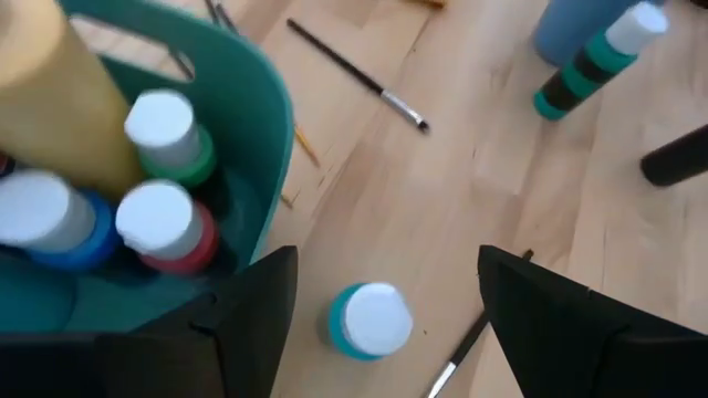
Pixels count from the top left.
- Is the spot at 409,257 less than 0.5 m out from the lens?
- yes
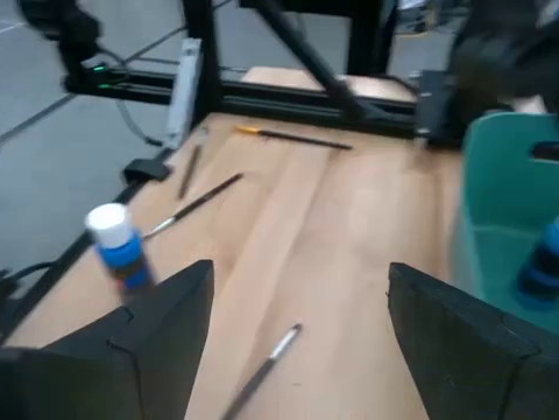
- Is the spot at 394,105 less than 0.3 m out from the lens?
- no
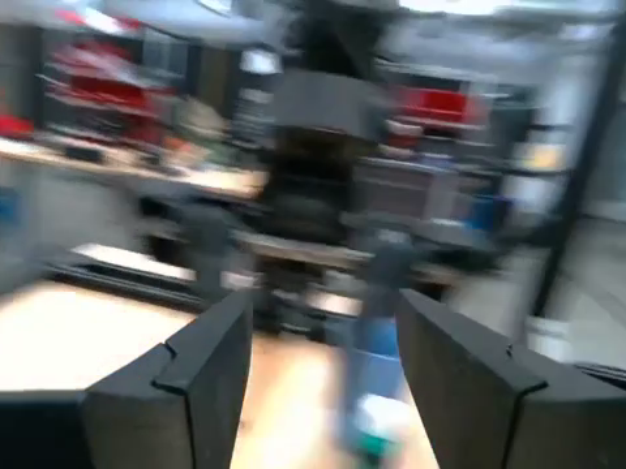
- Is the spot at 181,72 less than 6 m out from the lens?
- yes
